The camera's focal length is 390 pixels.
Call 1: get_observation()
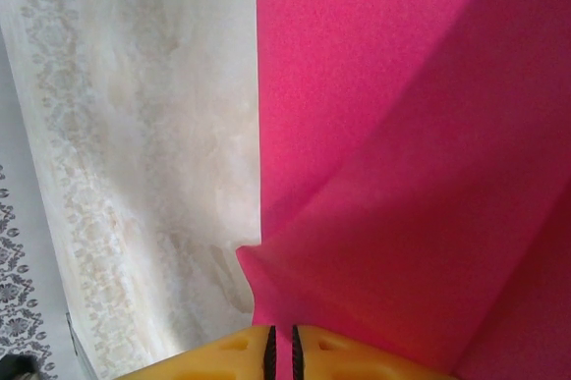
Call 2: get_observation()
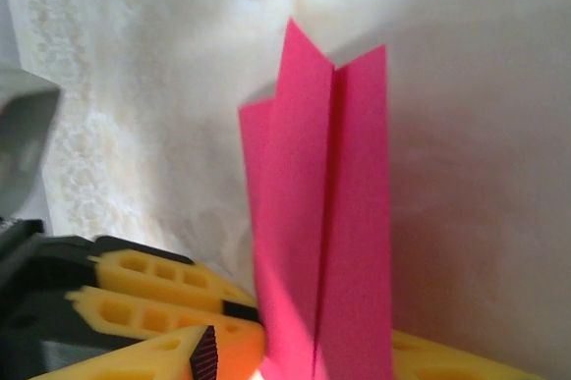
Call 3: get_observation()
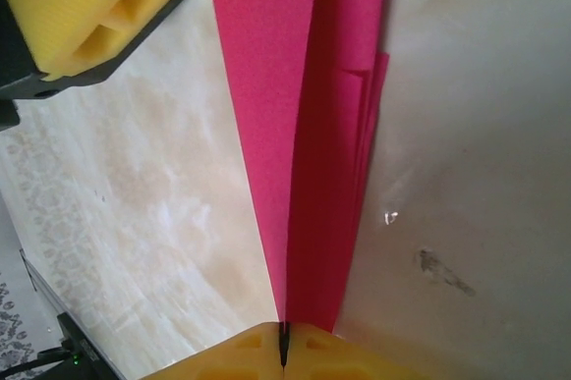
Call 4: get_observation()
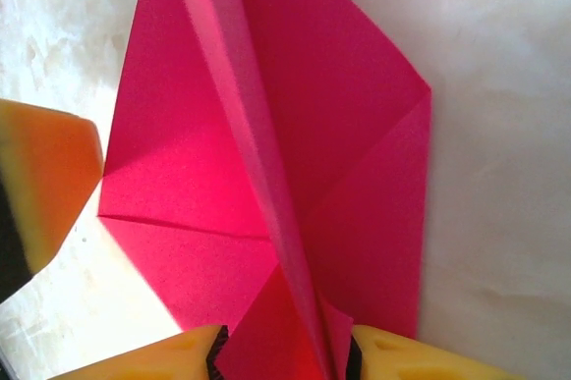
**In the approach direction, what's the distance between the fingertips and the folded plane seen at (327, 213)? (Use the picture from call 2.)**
0.017 meters.

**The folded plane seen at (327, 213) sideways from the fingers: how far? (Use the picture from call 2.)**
Right: 0.011 meters.

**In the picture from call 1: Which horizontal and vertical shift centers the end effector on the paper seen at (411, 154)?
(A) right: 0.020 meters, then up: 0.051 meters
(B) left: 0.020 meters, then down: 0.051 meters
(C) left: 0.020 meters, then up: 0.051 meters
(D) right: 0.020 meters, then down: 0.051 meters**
A

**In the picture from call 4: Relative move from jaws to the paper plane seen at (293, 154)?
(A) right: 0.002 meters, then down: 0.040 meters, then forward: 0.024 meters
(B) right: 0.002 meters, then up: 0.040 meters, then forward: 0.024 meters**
B

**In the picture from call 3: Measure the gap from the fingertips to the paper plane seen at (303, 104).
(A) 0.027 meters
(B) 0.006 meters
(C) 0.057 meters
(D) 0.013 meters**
C

